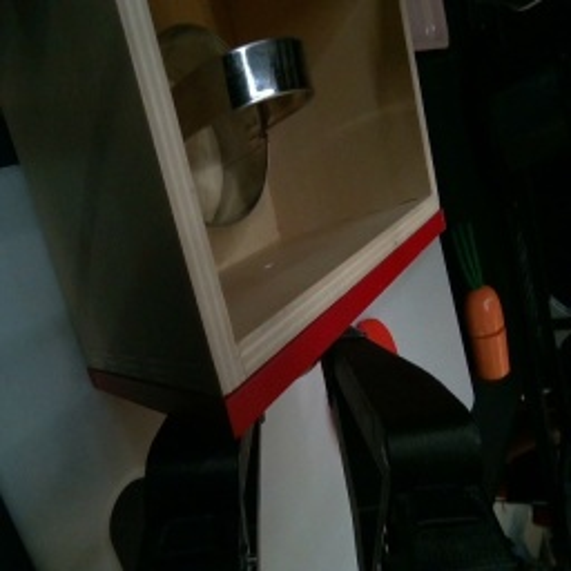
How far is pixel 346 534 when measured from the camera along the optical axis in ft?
0.725

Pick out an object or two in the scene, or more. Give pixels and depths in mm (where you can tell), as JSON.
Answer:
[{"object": "toy carrot", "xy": [487, 331]}, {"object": "open drawer", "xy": [335, 157], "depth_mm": 169}]

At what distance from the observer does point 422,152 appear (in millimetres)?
145

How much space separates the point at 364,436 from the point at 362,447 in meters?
0.028

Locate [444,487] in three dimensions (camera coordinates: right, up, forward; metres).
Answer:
(0.033, -0.031, 0.071)

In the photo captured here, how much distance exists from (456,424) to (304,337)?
0.039 metres

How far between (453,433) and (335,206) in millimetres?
115

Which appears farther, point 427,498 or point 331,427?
point 331,427

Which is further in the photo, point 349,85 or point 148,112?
point 349,85

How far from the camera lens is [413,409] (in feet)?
0.260

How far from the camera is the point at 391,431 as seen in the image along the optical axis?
0.074m

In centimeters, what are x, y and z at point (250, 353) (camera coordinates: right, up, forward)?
(-0.8, -1.1, 8.0)

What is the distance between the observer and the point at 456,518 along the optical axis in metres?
0.068

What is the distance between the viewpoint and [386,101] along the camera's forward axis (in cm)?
14.9

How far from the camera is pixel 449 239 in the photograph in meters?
0.343

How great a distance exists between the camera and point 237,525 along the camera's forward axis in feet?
0.227
